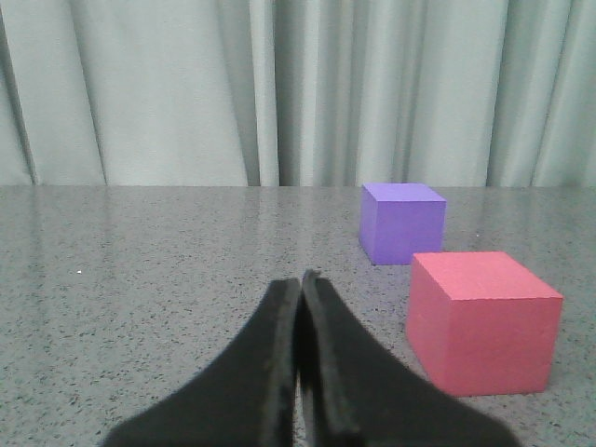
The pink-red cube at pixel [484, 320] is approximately 8.7 cm in width.
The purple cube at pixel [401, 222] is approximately 8.1 cm in width.
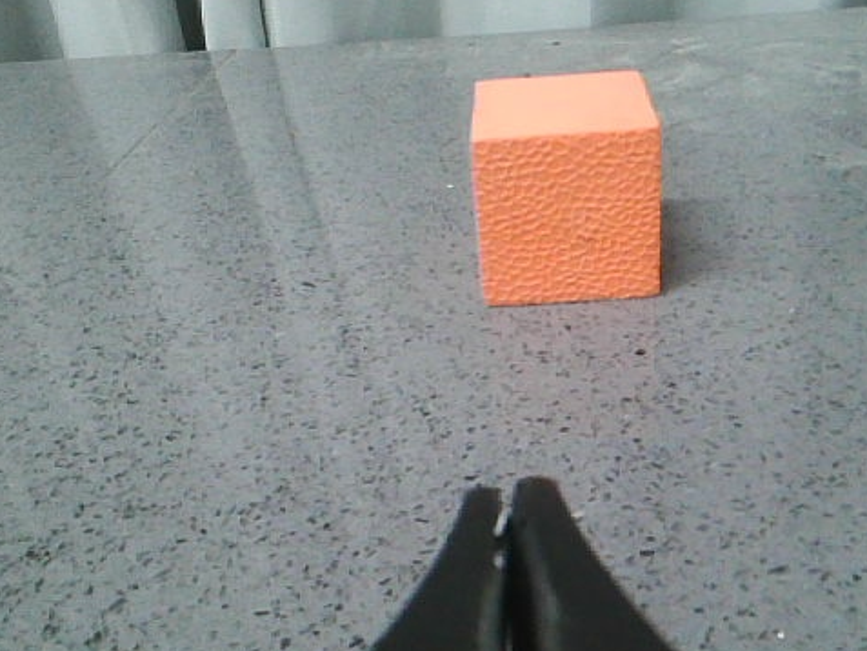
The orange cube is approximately 5.9 cm in width.
